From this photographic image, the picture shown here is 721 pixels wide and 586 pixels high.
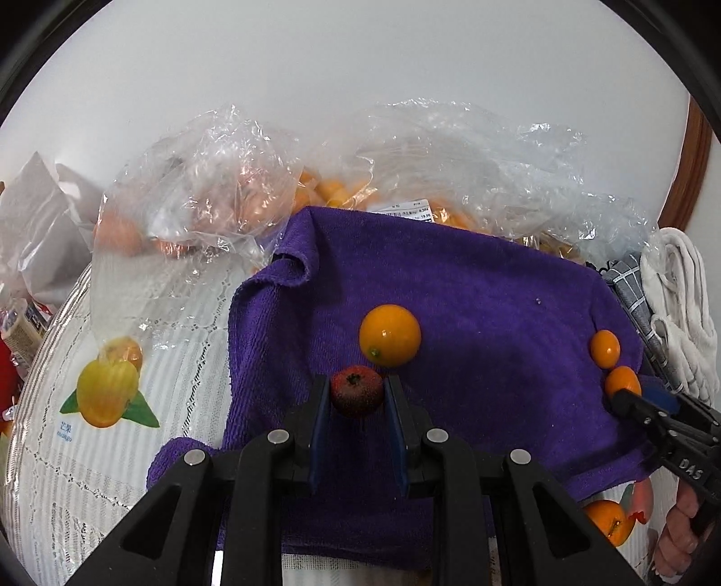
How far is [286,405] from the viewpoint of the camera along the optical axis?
115 mm

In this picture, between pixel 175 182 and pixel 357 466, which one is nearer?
pixel 357 466

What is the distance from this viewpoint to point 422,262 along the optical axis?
21.6cm

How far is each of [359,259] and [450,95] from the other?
21.3 cm

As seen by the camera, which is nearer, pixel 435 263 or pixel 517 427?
pixel 517 427

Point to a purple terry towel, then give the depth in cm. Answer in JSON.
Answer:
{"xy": [473, 289], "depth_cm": 21.4}

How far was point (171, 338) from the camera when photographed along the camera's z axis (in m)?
0.15

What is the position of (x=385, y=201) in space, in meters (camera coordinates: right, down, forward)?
(0.025, -0.094, 0.220)

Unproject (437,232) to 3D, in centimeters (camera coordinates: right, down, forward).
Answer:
(6.6, -6.5, 21.1)

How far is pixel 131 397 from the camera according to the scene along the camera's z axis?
116 millimetres

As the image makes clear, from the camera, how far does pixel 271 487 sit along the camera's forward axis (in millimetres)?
58

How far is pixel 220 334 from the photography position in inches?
6.21

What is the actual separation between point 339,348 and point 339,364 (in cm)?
1.2

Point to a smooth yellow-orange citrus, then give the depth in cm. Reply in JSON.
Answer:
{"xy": [390, 334], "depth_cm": 13.8}

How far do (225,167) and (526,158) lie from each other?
295mm

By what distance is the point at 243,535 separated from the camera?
4.1 cm

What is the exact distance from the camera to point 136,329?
0.479 feet

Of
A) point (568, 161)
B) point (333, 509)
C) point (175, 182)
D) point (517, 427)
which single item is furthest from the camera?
point (568, 161)

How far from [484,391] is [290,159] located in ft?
0.75
